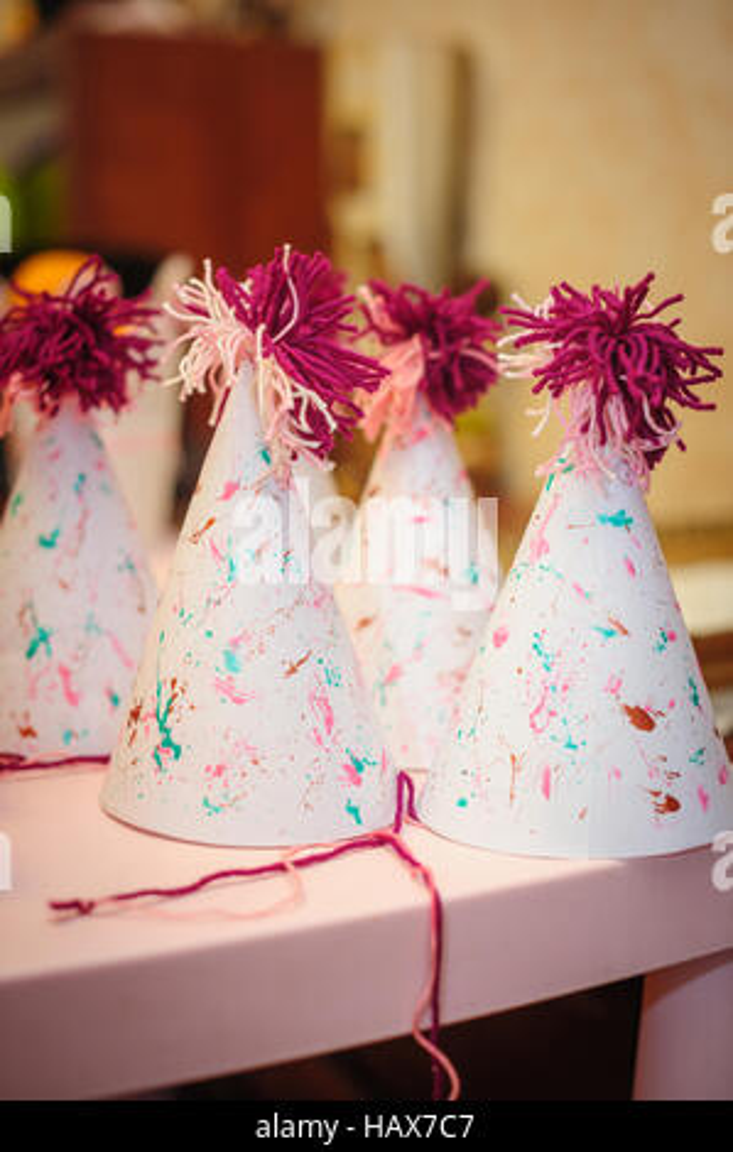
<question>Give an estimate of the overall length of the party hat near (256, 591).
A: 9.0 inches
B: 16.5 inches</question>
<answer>A</answer>
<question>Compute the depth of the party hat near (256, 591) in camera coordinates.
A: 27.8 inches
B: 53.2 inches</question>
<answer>A</answer>
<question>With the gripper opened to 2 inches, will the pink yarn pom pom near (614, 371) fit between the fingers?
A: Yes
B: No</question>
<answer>B</answer>
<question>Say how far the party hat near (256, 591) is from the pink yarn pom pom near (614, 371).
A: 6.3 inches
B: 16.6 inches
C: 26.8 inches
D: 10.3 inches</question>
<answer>A</answer>
